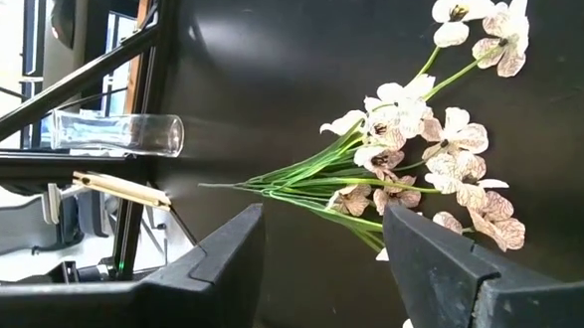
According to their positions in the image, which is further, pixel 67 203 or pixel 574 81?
pixel 67 203

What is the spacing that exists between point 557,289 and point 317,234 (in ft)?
0.725

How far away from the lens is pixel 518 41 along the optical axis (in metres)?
0.153

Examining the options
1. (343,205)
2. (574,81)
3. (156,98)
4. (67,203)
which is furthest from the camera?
(67,203)

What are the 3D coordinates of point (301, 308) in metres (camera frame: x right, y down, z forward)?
(0.009, 0.123, 0.275)

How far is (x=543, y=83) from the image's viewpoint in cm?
15.1

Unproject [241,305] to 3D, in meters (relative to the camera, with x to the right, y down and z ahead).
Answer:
(-0.012, 0.033, 0.074)

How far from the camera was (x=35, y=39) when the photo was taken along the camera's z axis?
2.417 m

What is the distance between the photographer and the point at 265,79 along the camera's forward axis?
12.48 inches

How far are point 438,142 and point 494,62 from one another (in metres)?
0.050

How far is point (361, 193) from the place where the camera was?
209mm

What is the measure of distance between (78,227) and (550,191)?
2.968 meters

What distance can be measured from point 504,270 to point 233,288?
0.180 feet

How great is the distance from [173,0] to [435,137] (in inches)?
17.86

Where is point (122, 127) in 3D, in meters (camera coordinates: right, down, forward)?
(-0.227, -0.049, 0.437)

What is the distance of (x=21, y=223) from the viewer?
2677 millimetres

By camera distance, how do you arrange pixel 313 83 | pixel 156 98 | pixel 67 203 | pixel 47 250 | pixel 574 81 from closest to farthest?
pixel 574 81, pixel 313 83, pixel 156 98, pixel 67 203, pixel 47 250

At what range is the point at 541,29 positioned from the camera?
0.151m

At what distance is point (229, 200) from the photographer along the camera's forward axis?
36.4cm

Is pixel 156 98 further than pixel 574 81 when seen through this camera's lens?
Yes

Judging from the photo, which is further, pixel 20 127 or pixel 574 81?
pixel 20 127

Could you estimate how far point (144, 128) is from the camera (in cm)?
44.6

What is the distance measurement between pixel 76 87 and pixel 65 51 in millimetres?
460
